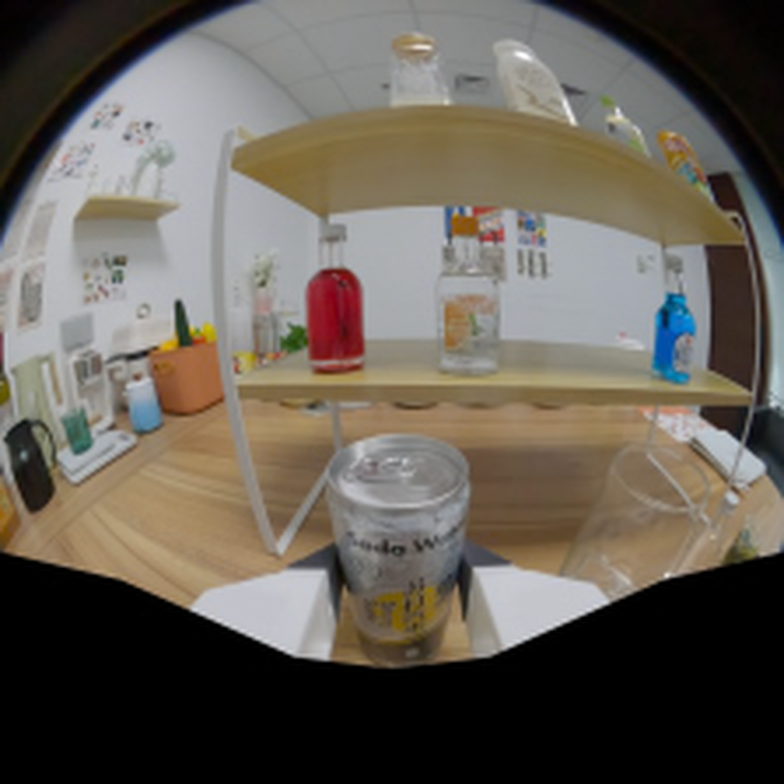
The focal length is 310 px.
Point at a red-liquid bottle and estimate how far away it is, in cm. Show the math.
Location: (337, 334)
Endpoints: (309, 299), (362, 299)
Span in pixels = 362 - 309 = 53 px
Physical span ≈ 3.3 cm
Depth = focal length * physical span / span in pixels = 310 * 3.3 / 53 = 19.3 cm
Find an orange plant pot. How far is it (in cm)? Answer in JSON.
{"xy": [187, 379], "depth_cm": 54.7}
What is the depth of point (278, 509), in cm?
29.5
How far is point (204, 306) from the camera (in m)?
1.024
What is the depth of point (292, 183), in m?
0.205
